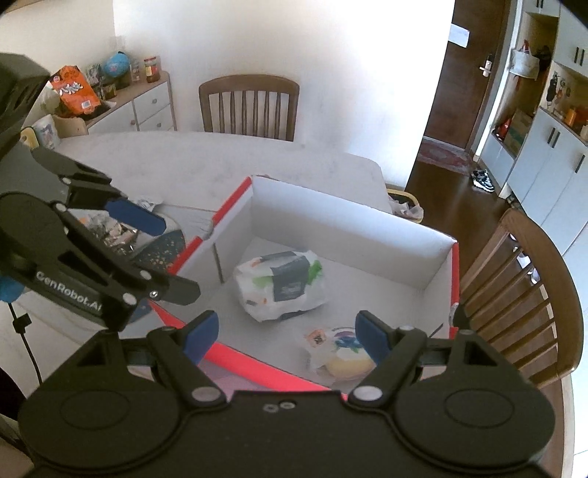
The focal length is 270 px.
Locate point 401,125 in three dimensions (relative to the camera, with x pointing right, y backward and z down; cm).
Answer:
(52.6, -110.3, -58.3)

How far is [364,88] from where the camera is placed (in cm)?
101.9

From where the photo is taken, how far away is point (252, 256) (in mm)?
390

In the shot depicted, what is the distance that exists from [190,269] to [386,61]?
1.154 metres

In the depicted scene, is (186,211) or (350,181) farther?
(350,181)

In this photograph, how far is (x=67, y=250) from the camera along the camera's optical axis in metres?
0.090

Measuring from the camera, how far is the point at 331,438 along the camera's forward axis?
4.3 cm

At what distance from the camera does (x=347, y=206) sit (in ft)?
1.043

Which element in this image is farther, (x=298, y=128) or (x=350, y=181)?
(x=298, y=128)

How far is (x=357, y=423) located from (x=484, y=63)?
3.182 metres

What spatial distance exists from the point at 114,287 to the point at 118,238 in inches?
12.16

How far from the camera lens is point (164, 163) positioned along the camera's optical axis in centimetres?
56.1

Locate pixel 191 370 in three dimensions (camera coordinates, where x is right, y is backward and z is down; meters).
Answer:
(-0.026, -0.065, 0.032)

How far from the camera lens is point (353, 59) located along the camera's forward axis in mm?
929

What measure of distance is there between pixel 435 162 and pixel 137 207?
2.616 meters

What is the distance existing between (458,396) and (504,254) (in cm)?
208.4

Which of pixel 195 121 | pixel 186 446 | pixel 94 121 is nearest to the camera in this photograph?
pixel 186 446

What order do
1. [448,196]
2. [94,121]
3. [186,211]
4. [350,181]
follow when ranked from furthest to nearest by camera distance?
[448,196]
[94,121]
[350,181]
[186,211]

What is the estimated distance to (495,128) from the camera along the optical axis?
1960 millimetres

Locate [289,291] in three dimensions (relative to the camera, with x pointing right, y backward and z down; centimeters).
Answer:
(0.1, -31.7, 4.8)

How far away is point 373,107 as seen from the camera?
107.6 cm

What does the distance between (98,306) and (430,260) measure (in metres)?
0.343

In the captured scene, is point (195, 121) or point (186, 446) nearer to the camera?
point (186, 446)
